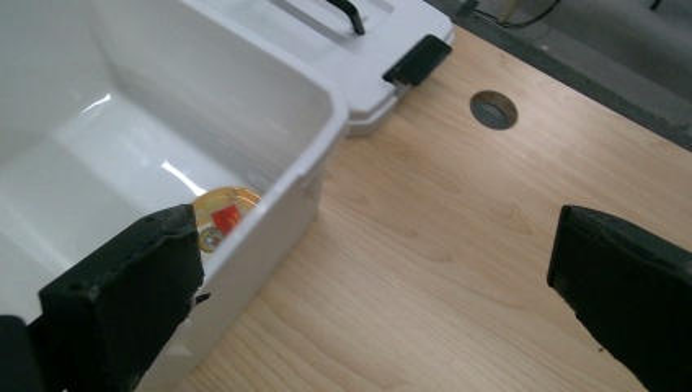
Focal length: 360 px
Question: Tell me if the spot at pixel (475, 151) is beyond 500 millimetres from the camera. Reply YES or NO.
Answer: NO.

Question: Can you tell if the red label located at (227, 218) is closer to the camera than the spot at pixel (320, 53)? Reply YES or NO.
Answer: YES.

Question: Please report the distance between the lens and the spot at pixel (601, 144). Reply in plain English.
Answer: That's 343 millimetres.

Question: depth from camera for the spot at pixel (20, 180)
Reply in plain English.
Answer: About 270 millimetres.

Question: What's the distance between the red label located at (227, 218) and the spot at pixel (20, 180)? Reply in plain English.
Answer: About 170 millimetres apart.

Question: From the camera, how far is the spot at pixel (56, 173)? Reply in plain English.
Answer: It's roughly 275 millimetres from the lens.

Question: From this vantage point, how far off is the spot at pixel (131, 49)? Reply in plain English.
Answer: 282 millimetres.

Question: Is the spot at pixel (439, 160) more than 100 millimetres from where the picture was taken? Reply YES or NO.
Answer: YES.

